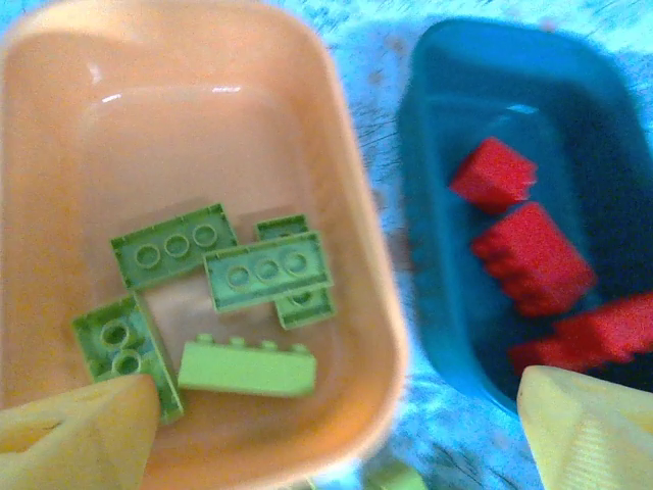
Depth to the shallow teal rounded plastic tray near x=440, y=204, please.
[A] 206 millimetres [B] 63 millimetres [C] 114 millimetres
A
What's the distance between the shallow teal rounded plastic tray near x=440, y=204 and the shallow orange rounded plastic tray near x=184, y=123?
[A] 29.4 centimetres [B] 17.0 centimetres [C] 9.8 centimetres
B
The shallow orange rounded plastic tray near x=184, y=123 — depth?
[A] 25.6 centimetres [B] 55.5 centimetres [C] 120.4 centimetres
A
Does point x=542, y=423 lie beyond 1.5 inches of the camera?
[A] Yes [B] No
A
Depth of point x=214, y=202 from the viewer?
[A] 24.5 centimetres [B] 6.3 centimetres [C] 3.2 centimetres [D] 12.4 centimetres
A
